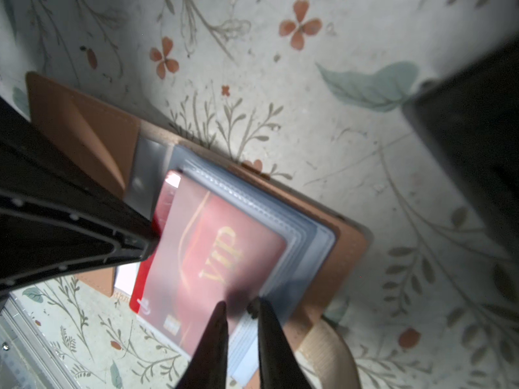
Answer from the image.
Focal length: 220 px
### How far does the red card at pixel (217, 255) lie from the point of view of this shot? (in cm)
9.4 centimeters

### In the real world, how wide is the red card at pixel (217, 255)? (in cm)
4.7 centimeters

